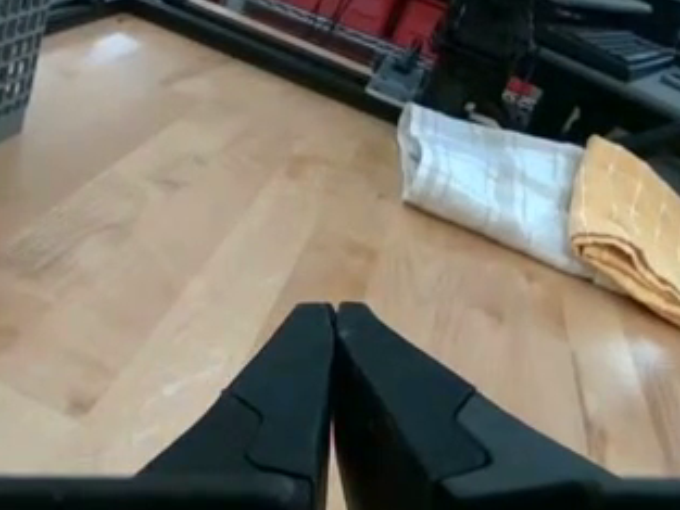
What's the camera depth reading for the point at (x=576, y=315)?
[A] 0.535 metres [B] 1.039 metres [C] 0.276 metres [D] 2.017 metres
A
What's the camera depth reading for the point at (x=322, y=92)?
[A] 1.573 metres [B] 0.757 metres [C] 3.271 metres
B
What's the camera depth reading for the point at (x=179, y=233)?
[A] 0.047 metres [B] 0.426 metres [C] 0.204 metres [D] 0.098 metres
B
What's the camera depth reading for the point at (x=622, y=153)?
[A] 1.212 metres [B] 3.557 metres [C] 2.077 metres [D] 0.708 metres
D
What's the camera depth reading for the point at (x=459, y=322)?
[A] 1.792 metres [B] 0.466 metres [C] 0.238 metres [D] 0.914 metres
B
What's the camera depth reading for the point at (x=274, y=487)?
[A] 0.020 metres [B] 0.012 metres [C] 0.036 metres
C
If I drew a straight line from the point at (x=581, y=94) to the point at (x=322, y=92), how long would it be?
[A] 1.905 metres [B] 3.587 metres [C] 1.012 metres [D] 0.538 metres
D
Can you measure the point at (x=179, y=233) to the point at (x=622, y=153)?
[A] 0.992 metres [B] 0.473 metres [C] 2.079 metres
B
